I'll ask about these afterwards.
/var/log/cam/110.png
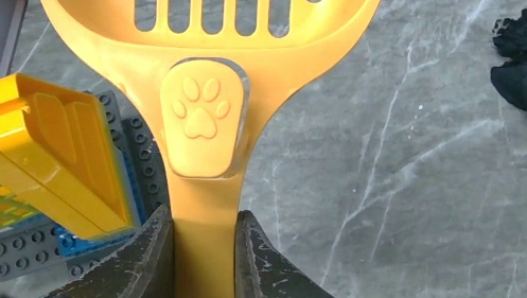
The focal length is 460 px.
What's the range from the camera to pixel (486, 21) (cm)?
43.2
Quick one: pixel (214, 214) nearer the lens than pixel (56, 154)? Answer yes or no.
yes
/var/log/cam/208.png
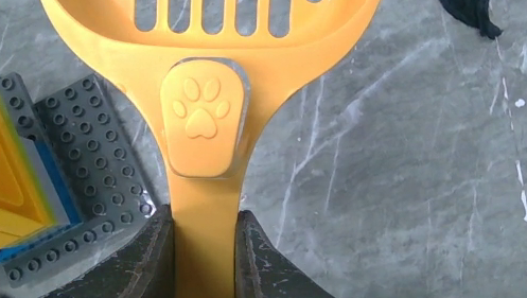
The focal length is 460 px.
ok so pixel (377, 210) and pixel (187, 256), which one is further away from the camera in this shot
pixel (377, 210)
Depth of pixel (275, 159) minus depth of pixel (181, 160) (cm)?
24.3
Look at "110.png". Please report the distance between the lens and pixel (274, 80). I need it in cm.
12.6
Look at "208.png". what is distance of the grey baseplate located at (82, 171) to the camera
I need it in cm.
34.6
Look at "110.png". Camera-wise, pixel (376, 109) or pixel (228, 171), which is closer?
pixel (228, 171)
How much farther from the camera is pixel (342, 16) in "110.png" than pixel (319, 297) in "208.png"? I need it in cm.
5.3
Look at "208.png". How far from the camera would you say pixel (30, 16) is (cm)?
39.5
